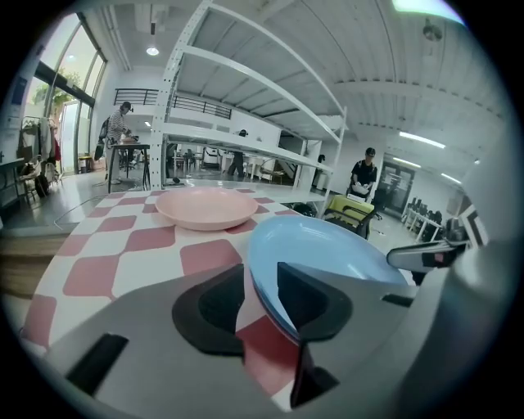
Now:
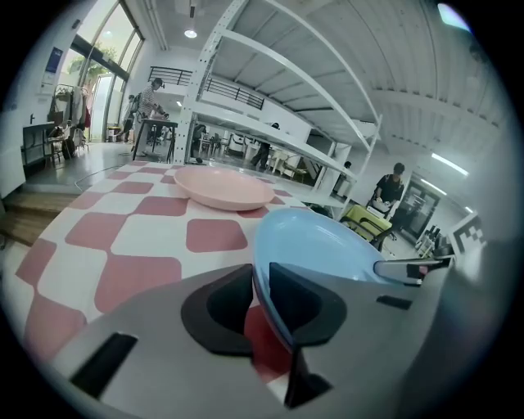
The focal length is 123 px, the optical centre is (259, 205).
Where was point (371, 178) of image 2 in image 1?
[345, 167]
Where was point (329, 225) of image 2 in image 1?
[314, 224]
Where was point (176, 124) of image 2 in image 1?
[147, 146]
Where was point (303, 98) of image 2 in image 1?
[269, 103]
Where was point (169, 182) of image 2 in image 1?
[151, 212]
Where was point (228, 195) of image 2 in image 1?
[212, 214]
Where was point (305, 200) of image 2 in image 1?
[287, 200]
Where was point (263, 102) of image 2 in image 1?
[231, 112]
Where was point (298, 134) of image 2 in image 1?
[269, 139]
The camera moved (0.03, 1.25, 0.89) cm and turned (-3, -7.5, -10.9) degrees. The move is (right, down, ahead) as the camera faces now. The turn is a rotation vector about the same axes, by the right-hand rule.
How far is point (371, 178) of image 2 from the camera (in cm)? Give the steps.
Match in image 1: (345, 167)
Lens distortion: too large to triangulate
Estimated depth ≈ 364.8 cm
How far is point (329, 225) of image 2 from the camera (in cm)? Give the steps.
Match in image 1: (314, 224)
Lens distortion: too large to triangulate
Estimated depth ≈ 21.5 cm
